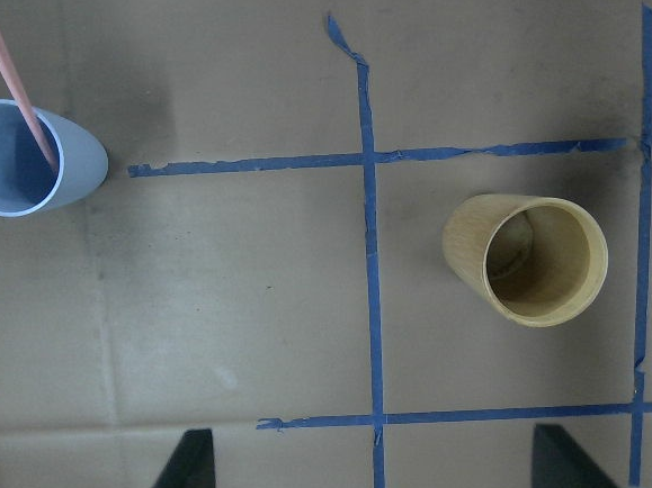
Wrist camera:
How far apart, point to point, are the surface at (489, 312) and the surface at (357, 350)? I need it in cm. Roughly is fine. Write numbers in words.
twelve centimetres
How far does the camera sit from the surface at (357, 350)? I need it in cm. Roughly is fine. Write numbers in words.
forty-seven centimetres
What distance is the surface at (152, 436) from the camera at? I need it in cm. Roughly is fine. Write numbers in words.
forty-nine centimetres
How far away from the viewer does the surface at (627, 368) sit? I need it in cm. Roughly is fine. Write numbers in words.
forty-seven centimetres
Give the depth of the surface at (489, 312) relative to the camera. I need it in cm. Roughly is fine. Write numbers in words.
forty-six centimetres
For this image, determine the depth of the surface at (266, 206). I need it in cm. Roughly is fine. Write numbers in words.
forty-six centimetres
